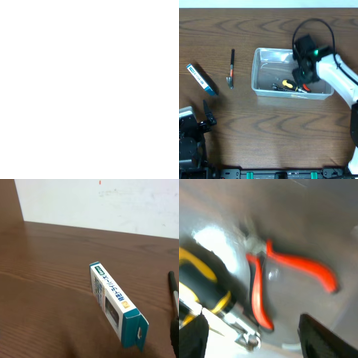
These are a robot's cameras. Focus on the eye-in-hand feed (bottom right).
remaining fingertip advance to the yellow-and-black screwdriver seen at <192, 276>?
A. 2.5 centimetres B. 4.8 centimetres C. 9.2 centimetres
B
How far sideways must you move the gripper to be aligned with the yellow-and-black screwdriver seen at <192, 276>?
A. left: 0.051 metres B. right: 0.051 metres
A
